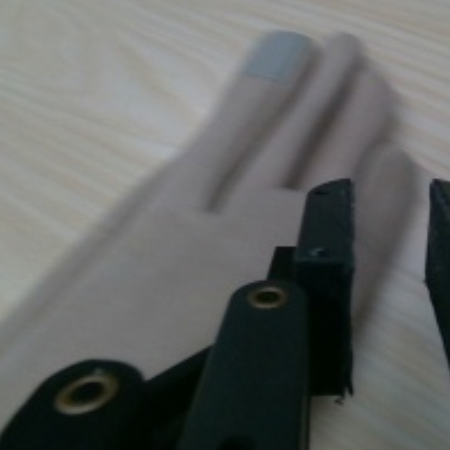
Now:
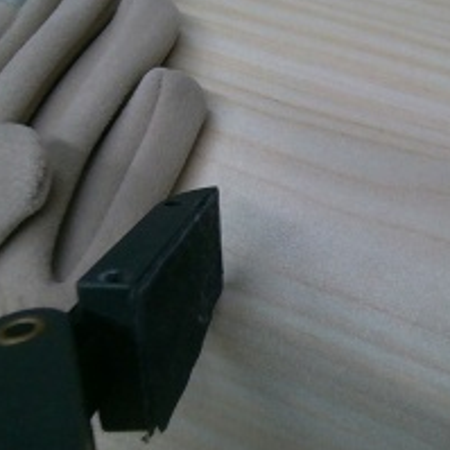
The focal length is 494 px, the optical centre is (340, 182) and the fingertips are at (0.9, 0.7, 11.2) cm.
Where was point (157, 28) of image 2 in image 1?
[380, 108]
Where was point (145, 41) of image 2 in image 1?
[373, 120]
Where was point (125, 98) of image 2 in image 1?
[358, 166]
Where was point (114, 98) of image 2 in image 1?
[351, 166]
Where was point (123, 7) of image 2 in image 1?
[354, 89]
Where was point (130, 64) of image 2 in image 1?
[362, 139]
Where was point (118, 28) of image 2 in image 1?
[352, 106]
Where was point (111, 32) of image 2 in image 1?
[348, 111]
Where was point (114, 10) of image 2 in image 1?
[346, 90]
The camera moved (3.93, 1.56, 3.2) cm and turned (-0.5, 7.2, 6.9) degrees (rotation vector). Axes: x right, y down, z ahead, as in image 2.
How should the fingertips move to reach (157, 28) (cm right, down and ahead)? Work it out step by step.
Match in image 1: (380, 108)
Lens distortion: small
With the camera's turn undone = (380, 108) rotated by (0.5, -7.2, -6.9) degrees = (309, 103)
Parallax in x = 309 − 157 = 152 px
Pixels from centre = 309 − 340 = -31 px
Depth = (focal length × move right − pixels from centre × move ahead) / parallax = (494 × 3.93 − (-31) × 3.2) / 152 = (1941.42 − (-99.2)) / 152 = 2040.62 / 152 = 13.4 cm
Right of the camera = (x − centre x) × depth / focal length = (157 − 340) × 13.4 / 494 = -5.0 cm
Down from the camera = (y − centre y) × depth / focal length = (28 − 182) × 13.4 / 494 = -4.2 cm
From the fingertips = (right, down, depth) − fingertips = (-5.0, -4.2, 13.4) − (0.9, 0.7, 11.2) = (-5.9, -4.9, 2.2) cm
If I closed now, would that point be between the fingertips? no
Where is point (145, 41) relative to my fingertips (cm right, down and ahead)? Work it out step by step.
Match in image 1: (373, 120)
Lens distortion: small
With the camera's turn undone = (373, 120) rotated by (0.5, -7.2, -6.9) degrees = (303, 116)
Parallax in x = 303 − 145 = 158 px
Pixels from centre = 303 − 340 = -37 px
Depth = (focal length × move right − pixels from centre × move ahead) / parallax = (494 × 3.93 − (-37) × 3.2) / 158 = (1941.42 − (-118.4)) / 158 = 2059.82 / 158 = 13.0 cm
Right of the camera = (x − centre x) × depth / focal length = (145 − 340) × 13.0 / 494 = -5.1 cm
Down from the camera = (y − centre y) × depth / focal length = (41 − 182) × 13.0 / 494 = -3.7 cm
From the fingertips = (right, down, depth) − fingertips = (-5.1, -3.7, 13.0) − (0.9, 0.7, 11.2) = (-6.0, -4.4, 1.8) cm
If I closed now, would that point be between the fingertips? no
